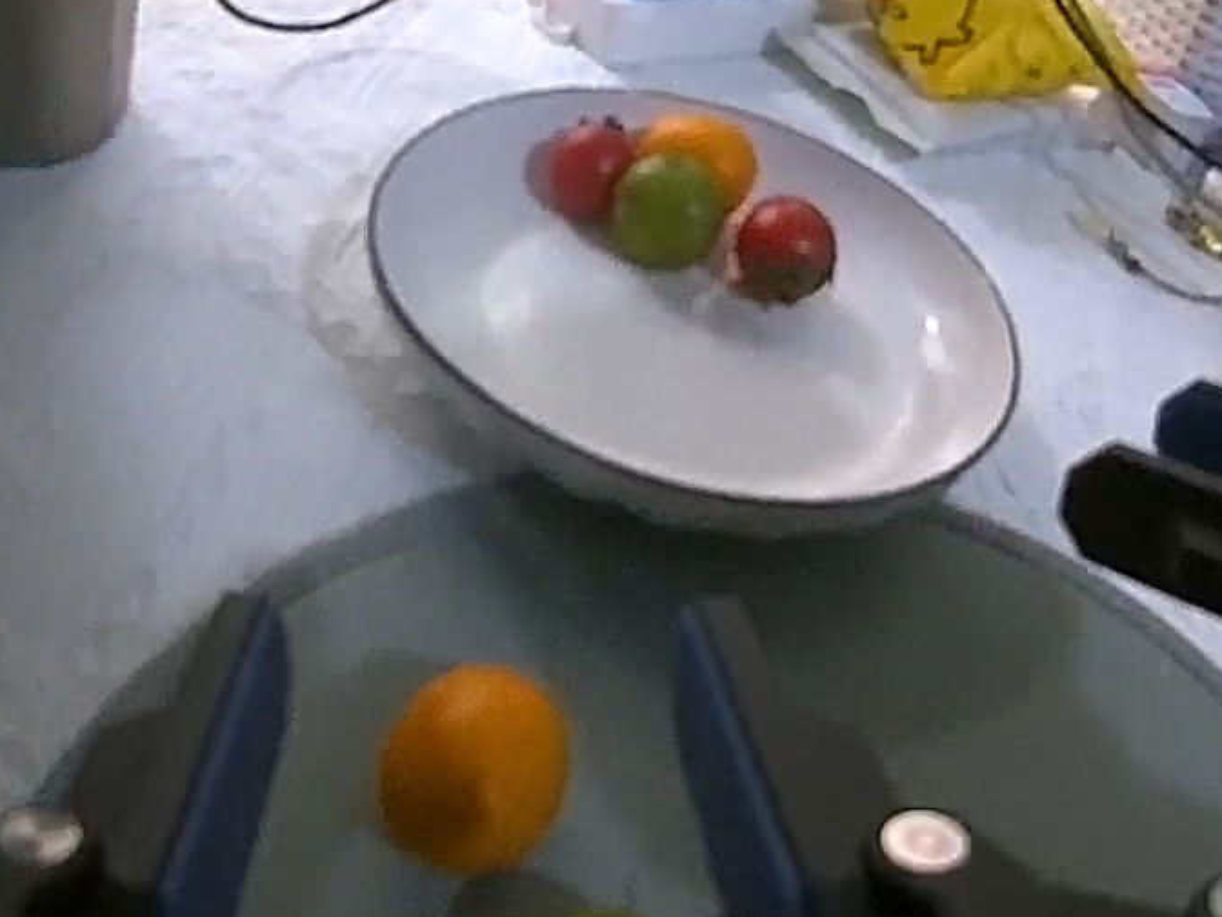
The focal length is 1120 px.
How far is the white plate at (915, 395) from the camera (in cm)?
28.6
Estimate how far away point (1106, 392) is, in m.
0.32
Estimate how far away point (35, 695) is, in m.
0.20
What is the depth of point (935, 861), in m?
0.07
